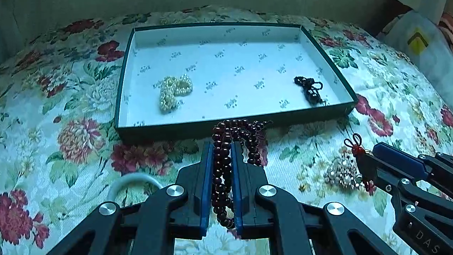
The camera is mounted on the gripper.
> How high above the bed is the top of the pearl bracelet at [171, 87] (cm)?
Approximately 1.8 centimetres.
